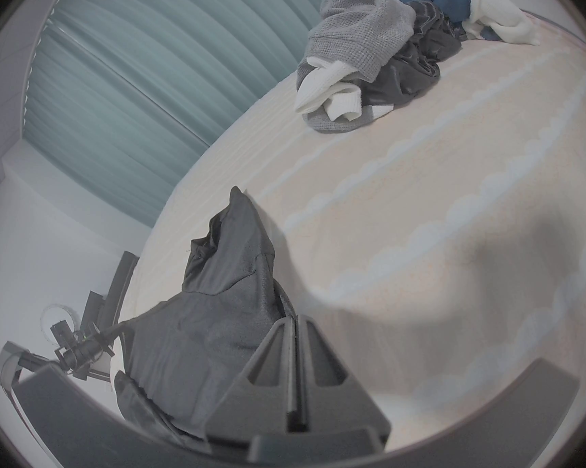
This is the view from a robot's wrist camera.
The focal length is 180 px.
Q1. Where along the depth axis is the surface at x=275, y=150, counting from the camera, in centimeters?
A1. Approx. 27.5 centimeters.

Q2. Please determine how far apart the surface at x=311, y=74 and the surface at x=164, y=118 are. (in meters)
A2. Approx. 1.650 meters.

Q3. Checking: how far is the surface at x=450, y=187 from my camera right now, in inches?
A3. Approx. 3.5 inches.

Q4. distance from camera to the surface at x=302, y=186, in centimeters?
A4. Approx. 18.0 centimeters.

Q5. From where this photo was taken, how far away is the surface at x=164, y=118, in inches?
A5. Approx. 43.3 inches.

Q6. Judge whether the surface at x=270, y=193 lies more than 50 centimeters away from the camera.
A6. No.

